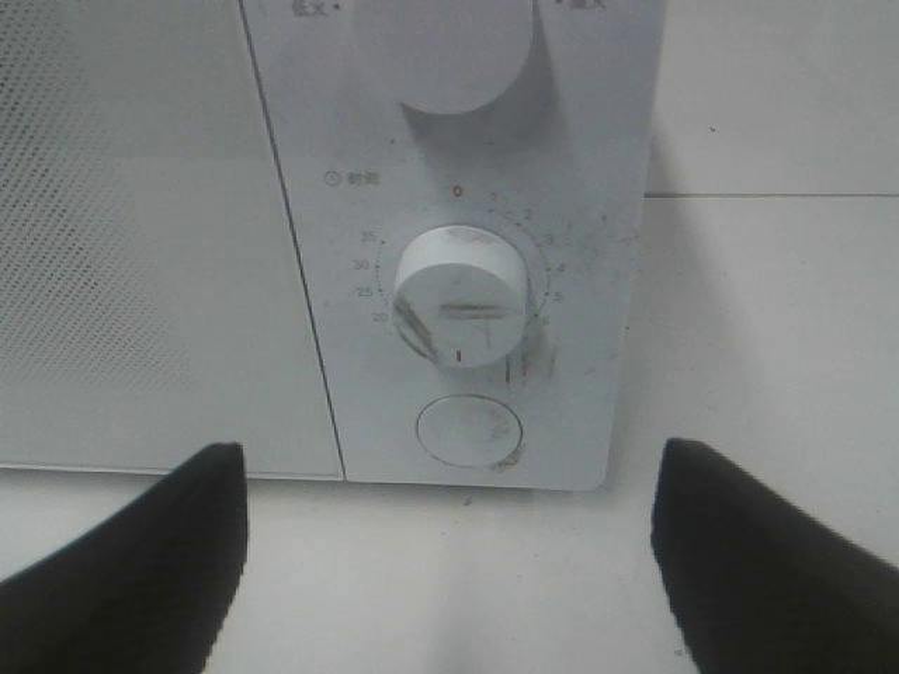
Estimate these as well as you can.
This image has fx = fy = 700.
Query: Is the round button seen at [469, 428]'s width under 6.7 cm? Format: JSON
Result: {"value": true}
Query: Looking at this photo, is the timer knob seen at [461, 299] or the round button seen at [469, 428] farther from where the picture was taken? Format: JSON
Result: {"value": "round button"}
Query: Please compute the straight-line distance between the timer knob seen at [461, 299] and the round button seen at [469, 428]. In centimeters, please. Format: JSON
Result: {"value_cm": 6.7}
